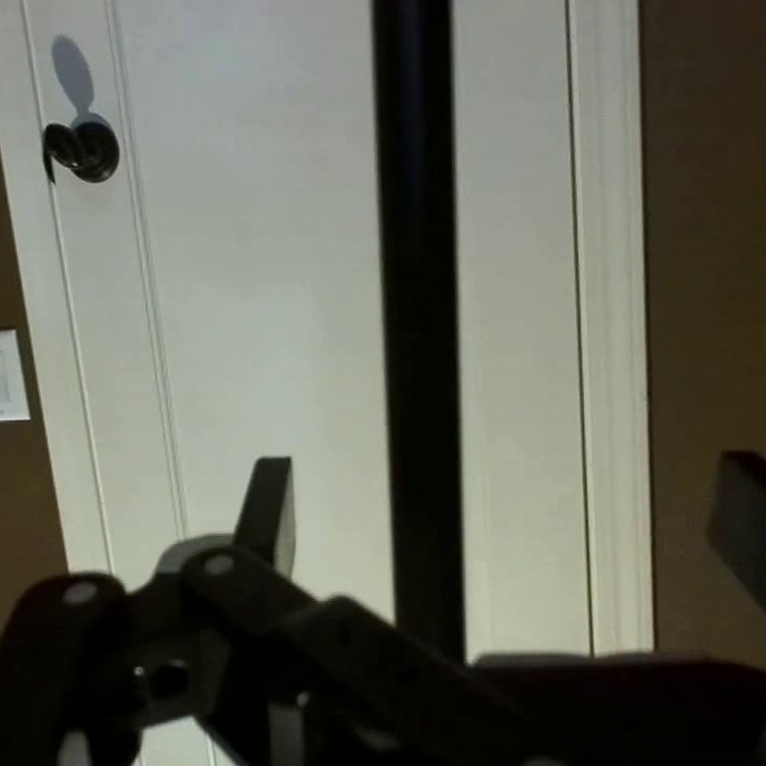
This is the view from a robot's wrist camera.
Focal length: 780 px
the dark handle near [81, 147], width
8.3 cm
